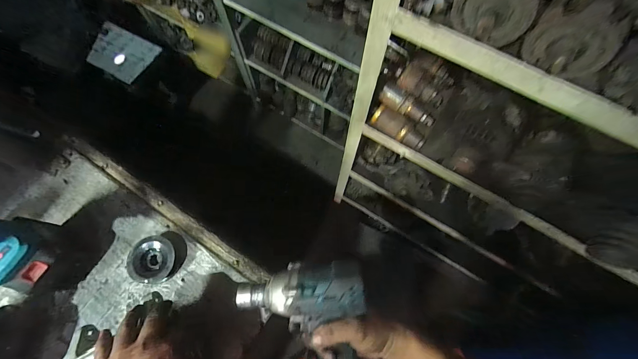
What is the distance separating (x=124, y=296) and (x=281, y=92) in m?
1.125

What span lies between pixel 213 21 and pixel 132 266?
1.037 meters

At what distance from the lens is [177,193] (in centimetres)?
159.0

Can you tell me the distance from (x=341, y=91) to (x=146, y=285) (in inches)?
31.64

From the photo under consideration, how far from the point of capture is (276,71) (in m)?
1.173

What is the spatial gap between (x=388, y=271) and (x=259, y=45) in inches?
50.00

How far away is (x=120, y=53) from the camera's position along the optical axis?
115.1 cm

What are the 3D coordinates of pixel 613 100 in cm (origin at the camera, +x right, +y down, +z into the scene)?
(36.8, -9.9, 34.6)

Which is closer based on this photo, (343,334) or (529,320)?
(343,334)

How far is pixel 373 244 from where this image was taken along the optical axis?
147.2 centimetres

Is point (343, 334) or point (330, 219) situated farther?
point (330, 219)

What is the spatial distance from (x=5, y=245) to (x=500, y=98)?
0.855 m

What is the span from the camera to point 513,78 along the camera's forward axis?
0.375 meters

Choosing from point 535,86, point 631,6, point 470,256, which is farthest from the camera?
point 470,256

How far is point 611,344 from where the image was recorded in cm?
79.0

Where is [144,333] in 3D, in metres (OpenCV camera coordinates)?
(-0.214, 0.188, 0.339)

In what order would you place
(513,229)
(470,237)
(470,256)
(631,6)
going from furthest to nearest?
(470,256), (470,237), (513,229), (631,6)

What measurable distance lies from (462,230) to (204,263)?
2.873 feet

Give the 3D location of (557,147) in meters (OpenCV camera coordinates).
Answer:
(0.476, -0.063, 0.552)

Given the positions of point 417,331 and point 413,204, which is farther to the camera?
point 417,331

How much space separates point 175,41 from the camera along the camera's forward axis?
1.418 metres

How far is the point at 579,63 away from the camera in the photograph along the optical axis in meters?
0.333

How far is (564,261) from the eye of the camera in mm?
793
